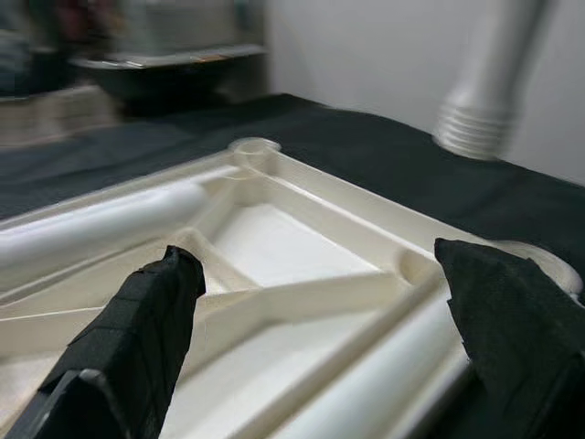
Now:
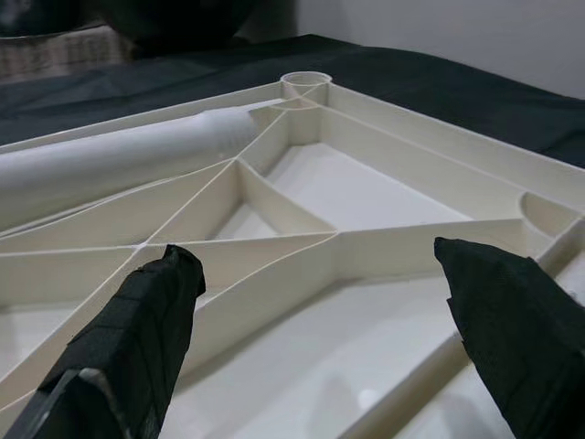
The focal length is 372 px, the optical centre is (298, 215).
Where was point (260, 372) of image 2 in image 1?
[202, 397]
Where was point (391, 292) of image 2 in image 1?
[308, 333]
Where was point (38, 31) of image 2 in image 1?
[32, 92]
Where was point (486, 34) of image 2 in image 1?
[421, 101]
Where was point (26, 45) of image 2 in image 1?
[24, 104]
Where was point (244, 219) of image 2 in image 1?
hidden
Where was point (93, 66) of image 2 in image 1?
[81, 121]
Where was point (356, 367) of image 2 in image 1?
[271, 390]
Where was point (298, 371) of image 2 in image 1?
[230, 395]
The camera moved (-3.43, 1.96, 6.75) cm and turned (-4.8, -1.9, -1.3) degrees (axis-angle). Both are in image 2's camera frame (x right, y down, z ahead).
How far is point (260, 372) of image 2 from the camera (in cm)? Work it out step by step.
Match in image 1: (202, 397)
Lens distortion: small
Corrected for the turn = (202, 397) rotated by (4.8, 1.9, 1.3) degrees = (215, 357)
Parallax in x = 215 − 260 = -45 px
Pixels from centre = 215 − 298 = -83 px
Depth = (focal length × move right − pixels from centre × move ahead) / parallax = (372 × (-3.43) − (-83) × 6.75) / (-45) = (-1275.96 − (-560.25)) / (-45) = -715.71 / (-45) = 15.9 cm
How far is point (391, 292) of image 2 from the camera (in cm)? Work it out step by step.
Match in image 1: (308, 333)
Lens distortion: small
Corrected for the turn = (308, 333) rotated by (4.8, 1.9, 1.3) degrees = (318, 300)
Parallax in x = 318 − 391 = -73 px
Pixels from centre = 318 − 298 = 20 px
Depth = (focal length × move right − pixels from centre × move ahead) / parallax = (372 × (-3.43) − 20 × 6.75) / (-73) = (-1275.96 − 135) / (-73) = -1410.96 / (-73) = 19.3 cm
